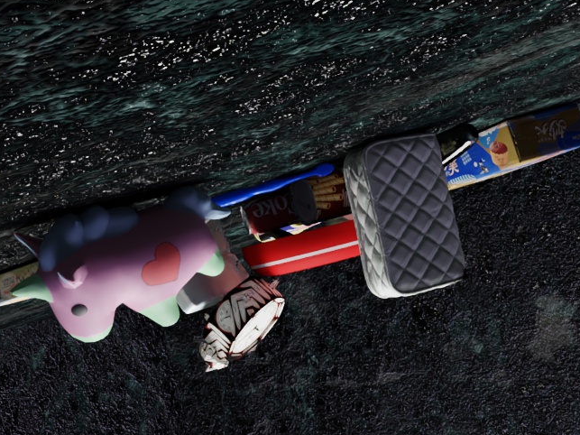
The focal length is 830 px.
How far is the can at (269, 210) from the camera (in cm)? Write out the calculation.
Edges: (242, 217), (292, 199)
True size ≈ 7.9 cm
Size in pixels = √((292 − 242)² + (217 − 199)²) = 53 px
Distance = focal length × true size / size in pixels = 830 × 7.9 / 53 = 123.7 cm
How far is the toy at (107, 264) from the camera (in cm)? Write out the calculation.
Edges: (11, 291), (218, 248)
True size ≈ 21.6 cm
Size in pixels = √((218 − 11)² + (291 − 248)²) = 211 px
Distance = focal length × true size / size in pixels = 830 × 21.6 / 211 = 85.0 cm
